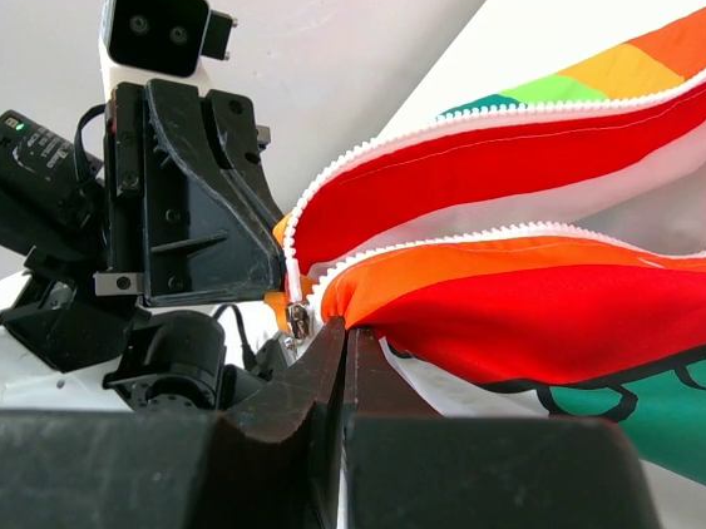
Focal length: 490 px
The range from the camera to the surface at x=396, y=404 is 0.082 m.
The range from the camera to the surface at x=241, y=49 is 0.597 m.
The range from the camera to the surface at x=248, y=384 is 0.433 m.
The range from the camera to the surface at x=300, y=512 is 0.061 m.
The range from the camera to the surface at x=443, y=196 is 0.192 m.
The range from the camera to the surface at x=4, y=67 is 0.523 m.
